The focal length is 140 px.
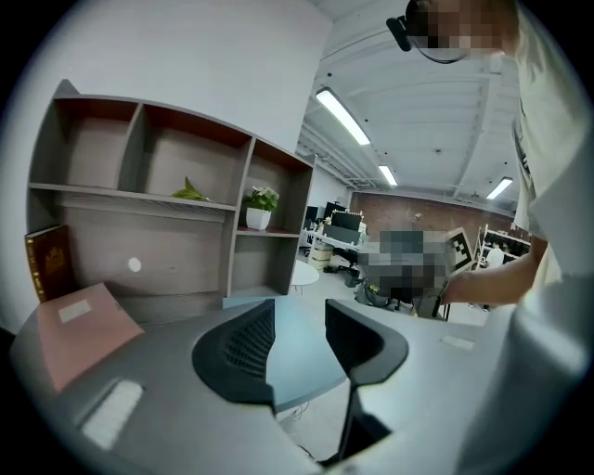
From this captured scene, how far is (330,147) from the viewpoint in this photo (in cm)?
278.2

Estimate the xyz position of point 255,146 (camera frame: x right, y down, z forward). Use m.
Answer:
(-0.135, -0.281, 0.392)

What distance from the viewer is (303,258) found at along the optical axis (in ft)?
11.269

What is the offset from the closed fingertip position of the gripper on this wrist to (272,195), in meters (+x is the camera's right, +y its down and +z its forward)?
(-0.094, -0.183, 0.339)

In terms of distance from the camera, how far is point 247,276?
0.578m

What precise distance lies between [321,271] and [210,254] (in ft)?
8.864

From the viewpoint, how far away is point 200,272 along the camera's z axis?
44.0 cm

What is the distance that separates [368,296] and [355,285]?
66.8 centimetres

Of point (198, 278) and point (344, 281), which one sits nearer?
point (198, 278)

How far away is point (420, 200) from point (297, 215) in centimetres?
518.1

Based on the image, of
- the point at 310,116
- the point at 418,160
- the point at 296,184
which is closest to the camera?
the point at 296,184

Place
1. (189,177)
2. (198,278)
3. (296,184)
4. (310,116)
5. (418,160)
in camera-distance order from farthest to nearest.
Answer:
1. (418,160)
2. (310,116)
3. (296,184)
4. (198,278)
5. (189,177)

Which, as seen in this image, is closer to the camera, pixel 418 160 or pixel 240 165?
pixel 240 165

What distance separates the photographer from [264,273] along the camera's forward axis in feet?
2.088

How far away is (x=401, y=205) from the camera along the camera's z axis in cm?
412.7

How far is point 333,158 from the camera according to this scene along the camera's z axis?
346.8 cm

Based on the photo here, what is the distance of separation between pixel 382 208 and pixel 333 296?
4116 millimetres

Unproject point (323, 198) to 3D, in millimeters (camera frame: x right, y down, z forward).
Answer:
(823, -1160, 4475)

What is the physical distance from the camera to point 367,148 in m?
2.536

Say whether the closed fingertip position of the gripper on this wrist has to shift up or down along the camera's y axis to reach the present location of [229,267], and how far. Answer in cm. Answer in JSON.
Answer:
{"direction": "down", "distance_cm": 4.5}

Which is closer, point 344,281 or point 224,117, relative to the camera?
point 224,117

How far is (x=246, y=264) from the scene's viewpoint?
0.563 metres

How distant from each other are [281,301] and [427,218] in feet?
16.859

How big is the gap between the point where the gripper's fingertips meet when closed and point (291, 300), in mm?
404

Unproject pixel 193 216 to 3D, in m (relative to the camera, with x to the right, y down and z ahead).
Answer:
(-0.334, -0.056, 0.384)

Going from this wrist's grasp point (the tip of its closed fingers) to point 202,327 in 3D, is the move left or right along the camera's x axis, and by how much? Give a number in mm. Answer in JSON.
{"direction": "left", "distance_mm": 54}

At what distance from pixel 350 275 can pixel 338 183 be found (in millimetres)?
3569
